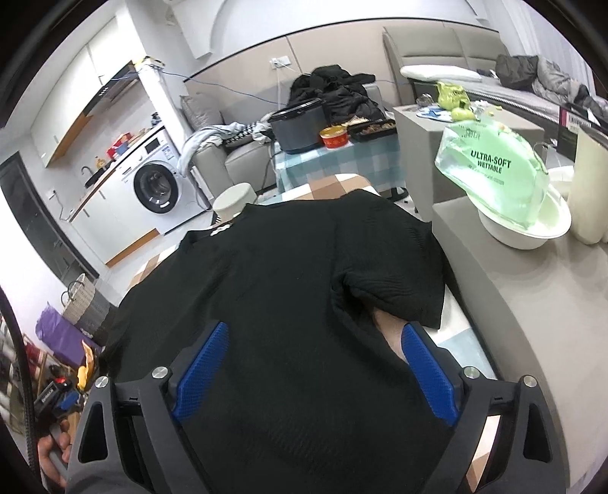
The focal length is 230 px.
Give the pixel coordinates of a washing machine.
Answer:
(155,186)

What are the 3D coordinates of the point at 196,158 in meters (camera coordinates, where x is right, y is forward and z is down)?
(-0.817, 1.371, -0.734)

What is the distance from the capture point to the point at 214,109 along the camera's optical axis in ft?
5.30

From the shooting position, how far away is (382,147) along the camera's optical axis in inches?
33.67

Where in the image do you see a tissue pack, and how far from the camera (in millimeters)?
(498, 174), 126 millimeters

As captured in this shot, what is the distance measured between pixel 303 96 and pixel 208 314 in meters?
1.42

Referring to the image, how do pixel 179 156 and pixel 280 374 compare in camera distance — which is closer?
pixel 280 374

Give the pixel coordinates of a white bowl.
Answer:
[528, 231]

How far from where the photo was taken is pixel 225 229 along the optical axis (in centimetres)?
41.8

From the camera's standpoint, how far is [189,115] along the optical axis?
4.632ft

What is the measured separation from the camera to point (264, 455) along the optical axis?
15.4cm

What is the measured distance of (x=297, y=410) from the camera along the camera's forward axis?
0.18m

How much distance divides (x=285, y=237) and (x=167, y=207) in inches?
69.25

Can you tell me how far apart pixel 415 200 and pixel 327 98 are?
30.70 inches

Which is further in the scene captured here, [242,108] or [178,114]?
[242,108]

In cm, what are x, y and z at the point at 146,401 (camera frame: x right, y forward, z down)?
(-4.9, 4.7, 4.1)

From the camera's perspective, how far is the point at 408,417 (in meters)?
0.14

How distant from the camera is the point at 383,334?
20.3 centimetres

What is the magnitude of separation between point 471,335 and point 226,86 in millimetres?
2478

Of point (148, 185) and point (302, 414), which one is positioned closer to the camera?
point (302, 414)
